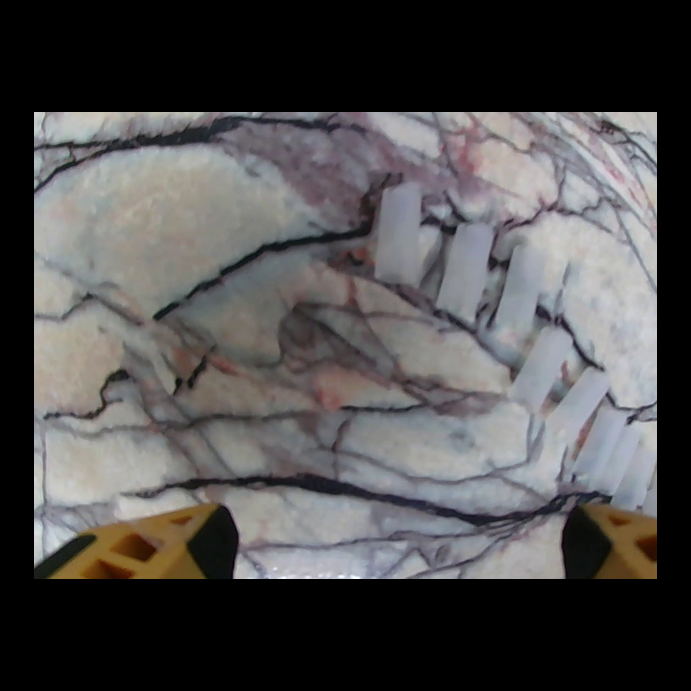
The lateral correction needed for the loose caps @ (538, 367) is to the right.
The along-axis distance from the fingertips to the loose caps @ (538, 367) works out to 0.09 metres.
